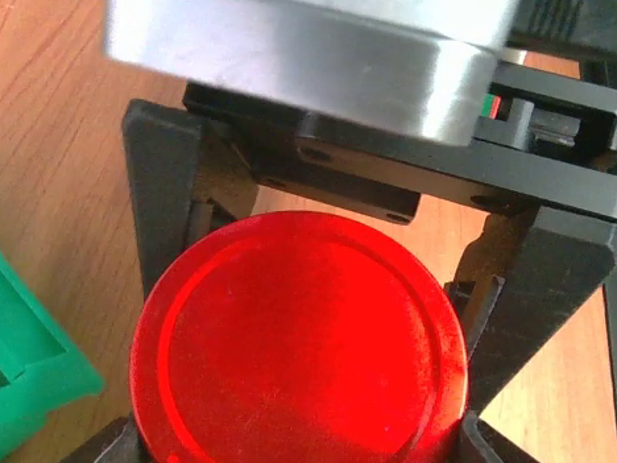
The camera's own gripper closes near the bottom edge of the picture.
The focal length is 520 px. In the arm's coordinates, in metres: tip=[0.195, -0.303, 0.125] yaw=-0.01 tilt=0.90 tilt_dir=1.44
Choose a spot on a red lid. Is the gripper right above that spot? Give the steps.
Red lid: at (299, 355)
Going straight down, the gripper lands at: (300, 451)
Gap right in the picture ≈ -0.001 m
Gap up in the picture ≈ 0.015 m
Picture right, in the arm's axes = (cos(yaw), sin(yaw)) = (cos(-0.01), sin(-0.01)) = (1.000, -0.010)
Picture up, in the arm's axes = (-sin(yaw), cos(yaw)) = (0.010, 1.000)
Move = gap right × picture right + gap up × picture up = -0.001 × (1.000, -0.010) + 0.015 × (0.010, 1.000) = (-0.001, 0.015) m
New position = tip + move = (0.195, -0.303) + (-0.001, 0.015) = (0.194, -0.288) m
Distance to move = √((-0.001)² + 0.015²) = 0.015 m
Lined up (within 0.02 m)? 0.015 < 0.02, so yes
